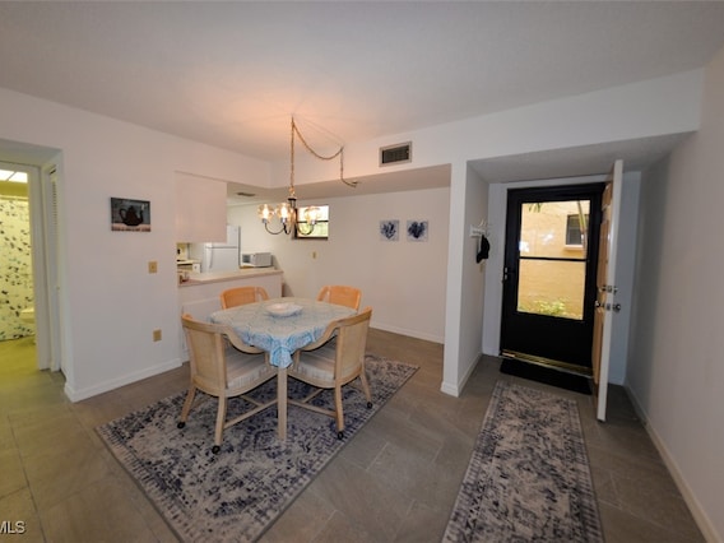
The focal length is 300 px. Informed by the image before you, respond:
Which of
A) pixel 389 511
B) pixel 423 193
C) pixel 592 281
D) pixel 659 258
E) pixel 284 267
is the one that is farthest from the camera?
pixel 284 267

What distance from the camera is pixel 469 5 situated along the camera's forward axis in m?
1.36

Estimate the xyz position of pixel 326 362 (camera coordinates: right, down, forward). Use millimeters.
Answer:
(-282, 711, 2290)

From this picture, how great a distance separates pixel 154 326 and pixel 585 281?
464cm

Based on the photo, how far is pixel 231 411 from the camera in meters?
2.38

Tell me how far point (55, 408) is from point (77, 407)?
6.3 inches

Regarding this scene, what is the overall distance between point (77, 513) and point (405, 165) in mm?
3339

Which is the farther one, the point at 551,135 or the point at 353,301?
the point at 353,301

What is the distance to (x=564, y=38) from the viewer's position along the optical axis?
159 cm

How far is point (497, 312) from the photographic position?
3.80 meters

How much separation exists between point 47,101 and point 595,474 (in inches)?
184

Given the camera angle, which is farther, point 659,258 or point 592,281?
point 592,281

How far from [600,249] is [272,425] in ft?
11.0

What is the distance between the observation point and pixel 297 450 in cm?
198

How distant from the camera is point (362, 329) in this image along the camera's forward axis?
2.25 meters

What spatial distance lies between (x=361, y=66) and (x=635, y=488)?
296 centimetres

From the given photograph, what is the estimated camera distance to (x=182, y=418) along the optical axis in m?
2.11

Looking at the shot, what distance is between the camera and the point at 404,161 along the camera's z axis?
2912mm

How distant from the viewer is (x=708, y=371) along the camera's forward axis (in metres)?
1.65

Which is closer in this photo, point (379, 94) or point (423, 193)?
point (379, 94)

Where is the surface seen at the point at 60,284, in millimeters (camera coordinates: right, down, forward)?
(-2803, 124, 2575)

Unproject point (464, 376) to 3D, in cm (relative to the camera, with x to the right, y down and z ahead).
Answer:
(102, 106, 305)

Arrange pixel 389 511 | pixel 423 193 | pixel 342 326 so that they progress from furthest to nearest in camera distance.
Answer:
pixel 423 193 > pixel 342 326 > pixel 389 511
